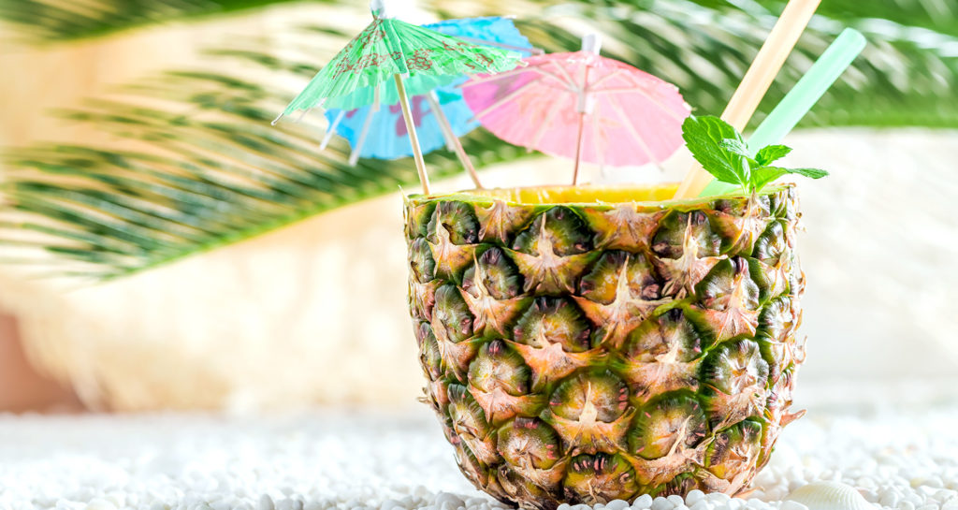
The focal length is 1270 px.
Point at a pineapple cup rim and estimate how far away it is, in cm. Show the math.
Pixel: (585, 191)
Edge pixels: (403, 196), (794, 185)
Apparent span = √((794 − 403)² + (196 − 185)²) = 391 px
Real span ≈ 13.2 cm
Depth = focal length × real span / apparent span = 1270 × 13.2 / 391 = 42.9 cm
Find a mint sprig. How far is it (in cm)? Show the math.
Pixel: (735, 155)
Edge pixels: (682, 132), (822, 177)
Apparent span = √((822 − 682)² + (177 − 132)²) = 147 px
Real span ≈ 4.2 cm
Depth = focal length × real span / apparent span = 1270 × 4.2 / 147 = 36.3 cm
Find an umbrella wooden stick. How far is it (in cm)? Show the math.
Pixel: (584, 101)
Edge pixels: (573, 185), (593, 34)
Apparent span = √((593 − 573)² + (185 − 34)²) = 152 px
Real span ≈ 5.1 cm
Depth = focal length × real span / apparent span = 1270 × 5.1 / 152 = 42.6 cm
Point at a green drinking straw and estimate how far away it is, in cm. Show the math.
Pixel: (800, 98)
Edge pixels: (708, 196), (860, 33)
Apparent span = √((860 − 708)² + (196 − 33)²) = 223 px
Real span ≈ 6.8 cm
Depth = focal length × real span / apparent span = 1270 × 6.8 / 223 = 38.7 cm
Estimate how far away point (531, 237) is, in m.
0.366
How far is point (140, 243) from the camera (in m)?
0.580
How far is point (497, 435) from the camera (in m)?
0.384
